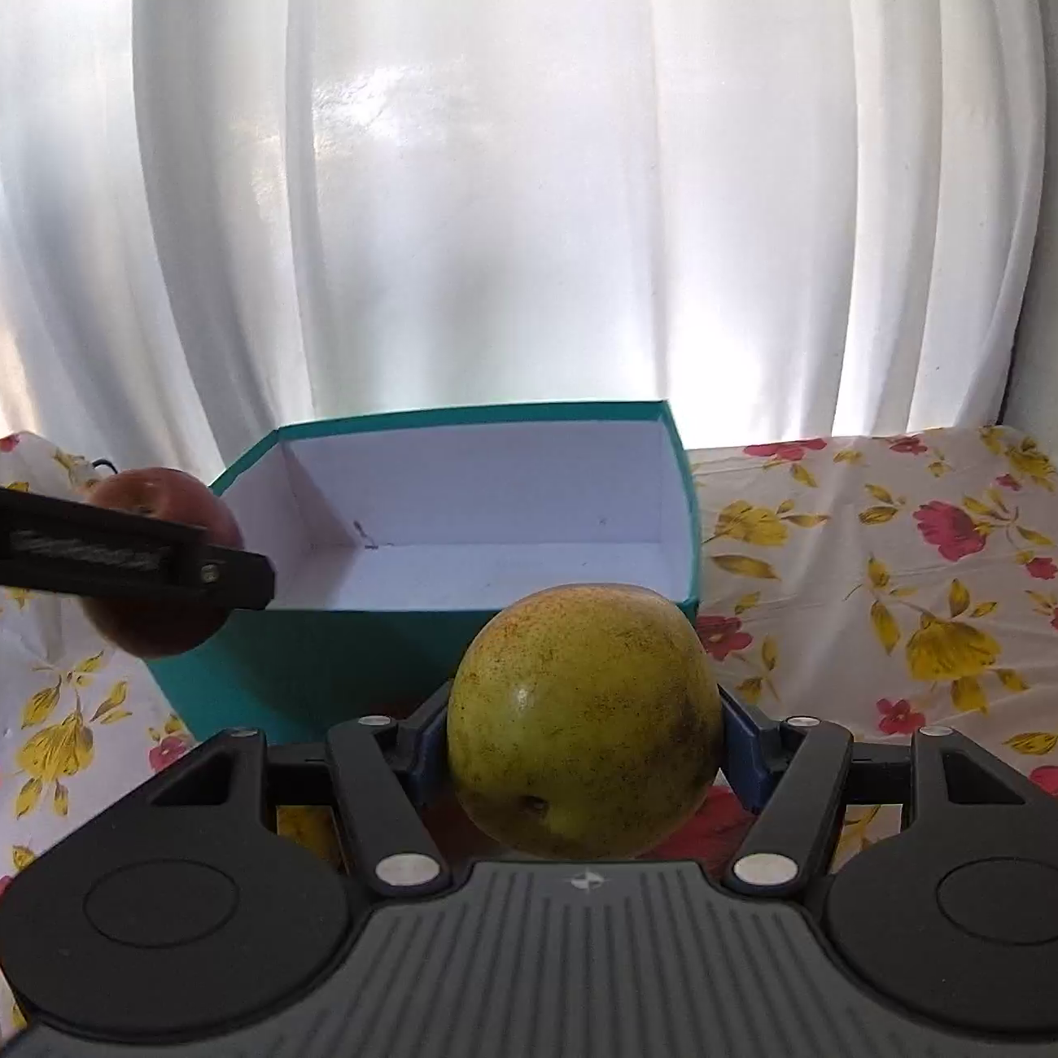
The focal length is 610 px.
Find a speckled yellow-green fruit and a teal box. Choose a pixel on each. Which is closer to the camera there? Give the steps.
Speckled yellow-green fruit: at (584, 714), depth ~ 9.6 cm
Teal box: at (404, 526), depth ~ 45.2 cm
Comparison: 9.6 < 45.2
Closer: speckled yellow-green fruit
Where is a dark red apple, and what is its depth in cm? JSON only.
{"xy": [150, 490], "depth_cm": 16.6}
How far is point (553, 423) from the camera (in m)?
0.40
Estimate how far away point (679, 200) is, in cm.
43.7
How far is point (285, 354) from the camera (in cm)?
47.2
